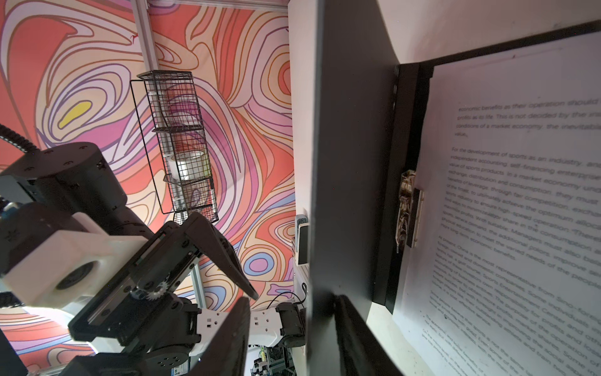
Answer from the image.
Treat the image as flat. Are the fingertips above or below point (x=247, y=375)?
Above
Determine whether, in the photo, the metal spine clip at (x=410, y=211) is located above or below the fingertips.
Above
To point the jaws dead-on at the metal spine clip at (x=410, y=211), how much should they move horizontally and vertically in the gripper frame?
Right: 14.6 cm / down: 5.0 cm
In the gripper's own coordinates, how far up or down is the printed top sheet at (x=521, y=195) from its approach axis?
Up: 1.4 cm
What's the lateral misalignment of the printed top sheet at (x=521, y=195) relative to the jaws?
Right: 17.0 cm
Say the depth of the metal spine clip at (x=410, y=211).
25.1 cm
